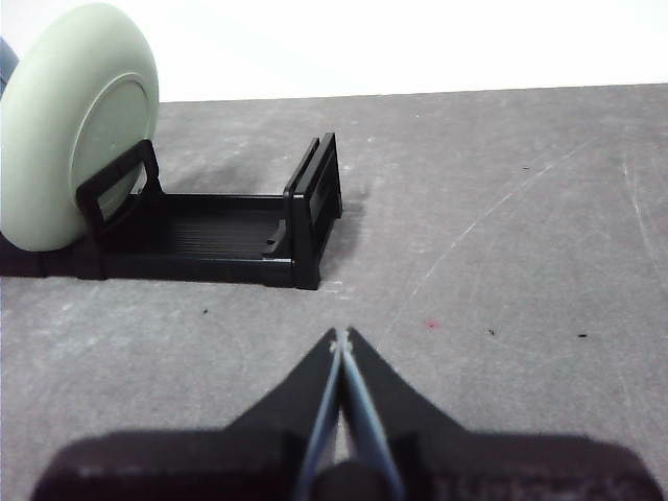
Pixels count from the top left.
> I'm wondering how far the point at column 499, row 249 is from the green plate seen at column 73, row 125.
About 31.5 cm, straight-line.
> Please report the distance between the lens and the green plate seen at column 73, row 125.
31.0 cm.
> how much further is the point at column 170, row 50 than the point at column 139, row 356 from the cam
46.2 cm farther.
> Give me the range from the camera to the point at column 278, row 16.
Close to 71.4 cm.
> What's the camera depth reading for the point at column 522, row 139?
It's 54.7 cm away.
